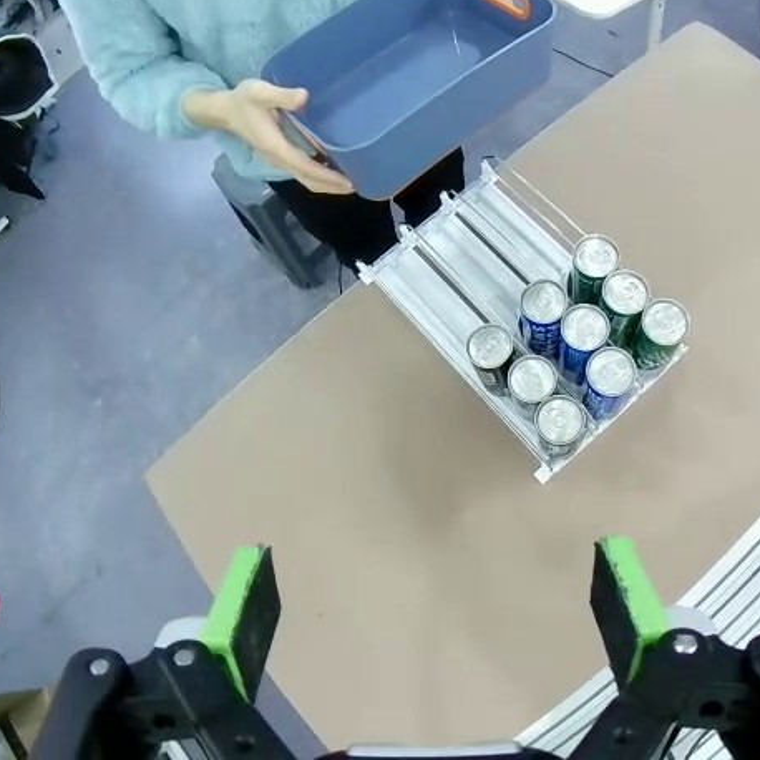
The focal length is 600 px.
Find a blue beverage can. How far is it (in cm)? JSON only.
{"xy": [545, 302], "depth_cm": 62.5}
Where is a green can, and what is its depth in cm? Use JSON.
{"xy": [626, 294], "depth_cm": 61.0}
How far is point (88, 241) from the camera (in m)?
2.090
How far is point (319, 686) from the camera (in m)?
0.682
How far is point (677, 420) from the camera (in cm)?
70.0
